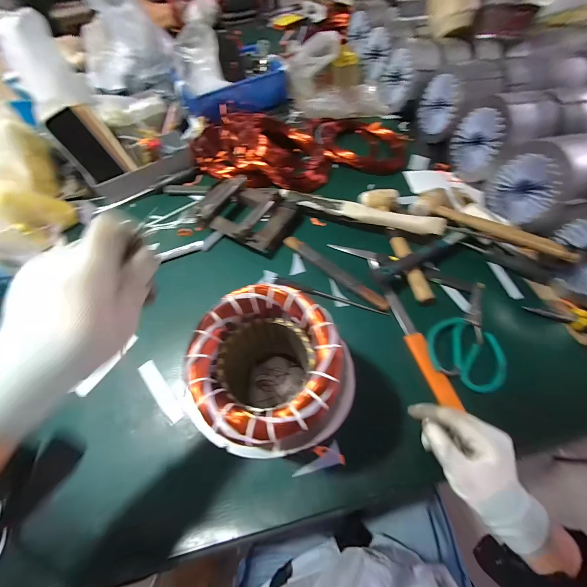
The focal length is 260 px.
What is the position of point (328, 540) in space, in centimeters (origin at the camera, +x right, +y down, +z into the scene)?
(5.5, 39.5, 40.9)

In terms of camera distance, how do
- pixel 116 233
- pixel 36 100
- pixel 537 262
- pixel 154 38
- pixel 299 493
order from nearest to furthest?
1. pixel 116 233
2. pixel 299 493
3. pixel 537 262
4. pixel 36 100
5. pixel 154 38

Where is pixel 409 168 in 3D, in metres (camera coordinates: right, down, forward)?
(0.298, -0.322, 0.657)

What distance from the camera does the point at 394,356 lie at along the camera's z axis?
0.393 meters

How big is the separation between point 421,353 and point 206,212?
466mm

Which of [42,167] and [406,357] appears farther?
[42,167]

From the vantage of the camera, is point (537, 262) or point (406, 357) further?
point (537, 262)

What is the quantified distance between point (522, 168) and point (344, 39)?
2.813 ft

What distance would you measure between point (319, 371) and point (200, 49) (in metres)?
0.890

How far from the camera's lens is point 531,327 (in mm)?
467

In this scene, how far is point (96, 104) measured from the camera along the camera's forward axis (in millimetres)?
561

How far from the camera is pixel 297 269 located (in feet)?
1.617

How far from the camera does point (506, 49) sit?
26.96 inches

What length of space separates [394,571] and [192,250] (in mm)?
570

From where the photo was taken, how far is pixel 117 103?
57.3cm

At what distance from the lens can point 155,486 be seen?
34.1 centimetres

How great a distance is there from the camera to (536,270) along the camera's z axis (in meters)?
0.471

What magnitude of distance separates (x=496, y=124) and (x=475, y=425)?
1.855ft

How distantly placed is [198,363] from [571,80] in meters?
0.970

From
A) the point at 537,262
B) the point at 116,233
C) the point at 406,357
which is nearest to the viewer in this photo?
the point at 116,233

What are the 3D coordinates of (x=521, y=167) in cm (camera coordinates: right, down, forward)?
(40.7, -22.6, 45.6)

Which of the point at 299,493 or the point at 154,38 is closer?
the point at 299,493

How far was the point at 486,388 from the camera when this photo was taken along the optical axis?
0.358 meters
